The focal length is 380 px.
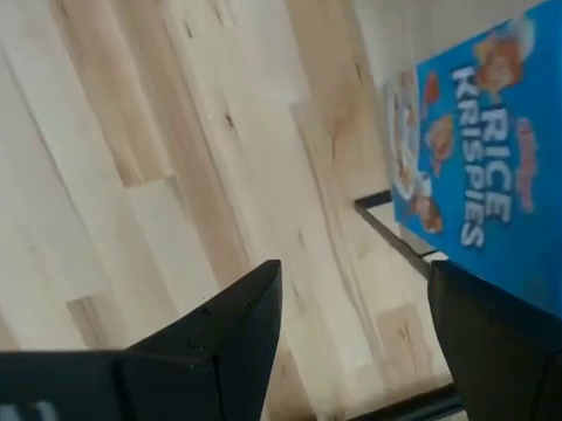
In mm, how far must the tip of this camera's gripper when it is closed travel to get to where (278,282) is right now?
25

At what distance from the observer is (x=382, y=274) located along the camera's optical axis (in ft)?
1.188

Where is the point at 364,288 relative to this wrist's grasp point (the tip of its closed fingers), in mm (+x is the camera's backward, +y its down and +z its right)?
(-257, 57, 61)

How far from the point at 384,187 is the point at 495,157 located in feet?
0.838

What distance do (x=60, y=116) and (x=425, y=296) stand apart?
0.367 m

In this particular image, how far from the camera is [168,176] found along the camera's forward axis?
13.30 inches

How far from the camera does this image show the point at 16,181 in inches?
13.22

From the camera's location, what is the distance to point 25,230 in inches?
13.56

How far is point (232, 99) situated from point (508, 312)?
29.4 cm

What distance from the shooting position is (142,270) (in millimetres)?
355

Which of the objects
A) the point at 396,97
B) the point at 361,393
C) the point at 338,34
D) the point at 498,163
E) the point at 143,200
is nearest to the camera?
the point at 498,163

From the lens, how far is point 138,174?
1.106 feet

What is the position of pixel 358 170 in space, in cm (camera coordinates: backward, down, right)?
(-34.1, -3.7, 7.2)

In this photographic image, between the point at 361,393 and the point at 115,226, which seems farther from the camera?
the point at 361,393

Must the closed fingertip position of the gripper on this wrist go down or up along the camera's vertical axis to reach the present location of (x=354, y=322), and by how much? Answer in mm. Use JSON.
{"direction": "down", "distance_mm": 93}

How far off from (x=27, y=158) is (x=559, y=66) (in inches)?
14.65

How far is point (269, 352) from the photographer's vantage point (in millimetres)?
90

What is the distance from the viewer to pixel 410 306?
0.370 m

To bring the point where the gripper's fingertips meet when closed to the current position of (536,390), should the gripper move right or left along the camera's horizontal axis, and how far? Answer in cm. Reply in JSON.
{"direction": "right", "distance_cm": 1.9}

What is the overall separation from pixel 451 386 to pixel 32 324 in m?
0.418

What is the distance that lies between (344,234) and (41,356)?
1.072 feet

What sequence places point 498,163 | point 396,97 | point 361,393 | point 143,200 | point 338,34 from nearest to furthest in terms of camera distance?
1. point 498,163
2. point 396,97
3. point 338,34
4. point 143,200
5. point 361,393

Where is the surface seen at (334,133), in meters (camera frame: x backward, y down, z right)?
(-0.334, -0.068, 0.048)

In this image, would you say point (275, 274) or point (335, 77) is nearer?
point (275, 274)

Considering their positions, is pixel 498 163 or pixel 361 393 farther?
pixel 361 393

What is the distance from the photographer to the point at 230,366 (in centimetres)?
6.5

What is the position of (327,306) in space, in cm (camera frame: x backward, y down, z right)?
(-36.7, 9.5, 4.6)
